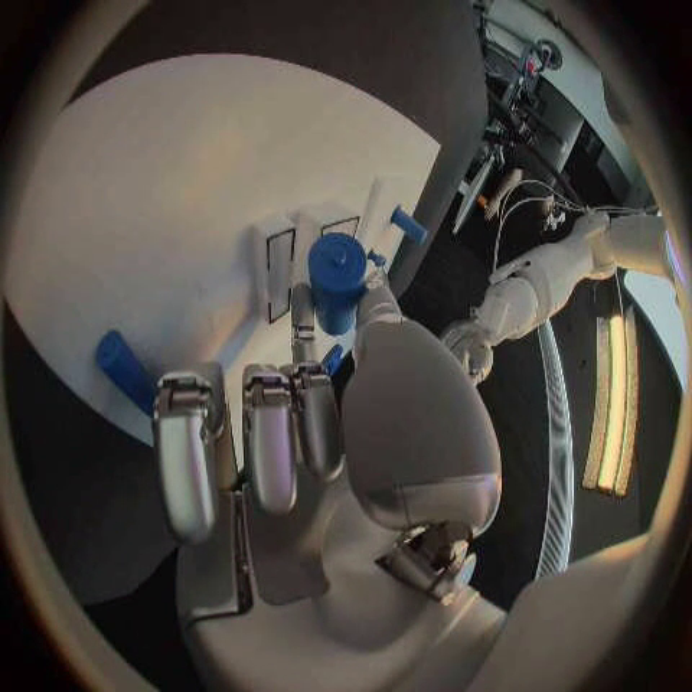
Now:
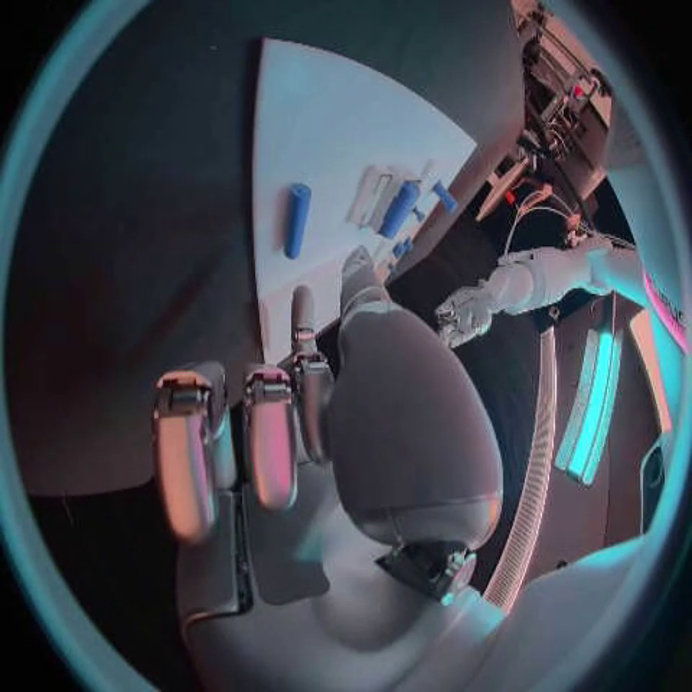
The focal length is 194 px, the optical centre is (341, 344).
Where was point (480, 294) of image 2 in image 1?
[475, 327]
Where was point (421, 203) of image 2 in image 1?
[378, 244]
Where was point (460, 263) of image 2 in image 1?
[444, 284]
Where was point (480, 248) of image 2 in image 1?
[462, 262]
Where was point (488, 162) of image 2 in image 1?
[457, 166]
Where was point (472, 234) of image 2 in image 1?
[451, 250]
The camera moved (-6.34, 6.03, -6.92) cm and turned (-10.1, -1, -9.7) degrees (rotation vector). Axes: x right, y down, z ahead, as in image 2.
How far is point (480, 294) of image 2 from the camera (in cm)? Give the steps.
Match in image 1: (475, 327)
Lens distortion: too large to triangulate
Depth by eye ≈ 36.6 cm
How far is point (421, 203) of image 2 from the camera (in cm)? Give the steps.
Match in image 1: (378, 244)
Lens distortion: too large to triangulate
Depth by eye ≈ 27.4 cm
